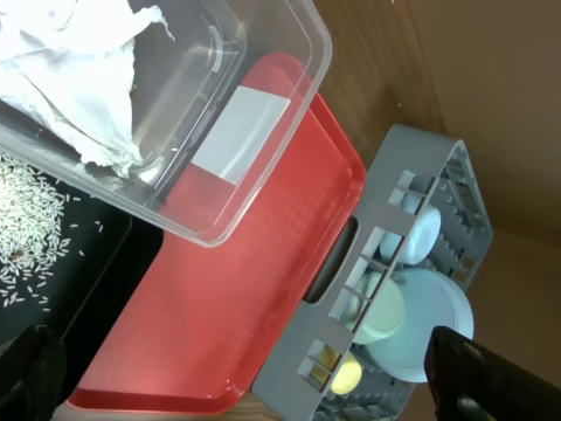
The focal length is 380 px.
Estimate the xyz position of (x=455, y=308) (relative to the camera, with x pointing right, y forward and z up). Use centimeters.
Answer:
(25.3, 57.6, -14.3)

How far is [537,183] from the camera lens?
79.6 cm

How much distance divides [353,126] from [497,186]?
51.0 cm

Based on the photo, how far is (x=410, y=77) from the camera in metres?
0.608

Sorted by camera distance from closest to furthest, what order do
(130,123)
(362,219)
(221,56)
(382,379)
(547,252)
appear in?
(130,123) → (221,56) → (362,219) → (382,379) → (547,252)

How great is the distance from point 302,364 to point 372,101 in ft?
1.277

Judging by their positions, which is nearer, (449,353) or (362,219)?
(449,353)

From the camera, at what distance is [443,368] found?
9.0 cm

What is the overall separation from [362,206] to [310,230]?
103 mm

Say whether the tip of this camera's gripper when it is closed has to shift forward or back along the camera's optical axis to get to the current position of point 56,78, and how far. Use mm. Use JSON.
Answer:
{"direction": "forward", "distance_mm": 135}

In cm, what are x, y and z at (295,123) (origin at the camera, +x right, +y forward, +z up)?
(1.0, 29.2, 6.6)

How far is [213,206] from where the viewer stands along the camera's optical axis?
291mm

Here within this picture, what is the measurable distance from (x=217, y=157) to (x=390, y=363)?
45.5 centimetres

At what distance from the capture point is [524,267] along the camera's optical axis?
1034mm

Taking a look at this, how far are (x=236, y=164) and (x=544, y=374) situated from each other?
0.992 m

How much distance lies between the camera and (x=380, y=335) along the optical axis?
22.20 inches

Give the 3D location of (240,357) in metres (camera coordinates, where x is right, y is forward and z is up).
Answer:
(-0.057, 0.525, -0.205)

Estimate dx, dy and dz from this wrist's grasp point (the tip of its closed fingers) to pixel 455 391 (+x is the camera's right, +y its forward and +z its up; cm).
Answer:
(4.8, -0.9, -0.5)

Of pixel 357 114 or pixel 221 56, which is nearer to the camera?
pixel 221 56

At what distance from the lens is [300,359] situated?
21.66 inches

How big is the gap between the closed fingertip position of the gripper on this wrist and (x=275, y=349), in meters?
0.509

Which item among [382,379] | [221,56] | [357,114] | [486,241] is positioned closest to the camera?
[221,56]

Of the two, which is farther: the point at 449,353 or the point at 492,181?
the point at 492,181

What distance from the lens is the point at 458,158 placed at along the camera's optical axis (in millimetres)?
603

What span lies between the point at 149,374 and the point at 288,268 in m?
0.225

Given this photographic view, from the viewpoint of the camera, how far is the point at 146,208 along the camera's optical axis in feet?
0.745

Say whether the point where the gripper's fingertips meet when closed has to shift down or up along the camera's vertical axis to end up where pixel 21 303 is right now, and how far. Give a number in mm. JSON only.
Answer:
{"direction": "down", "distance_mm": 40}
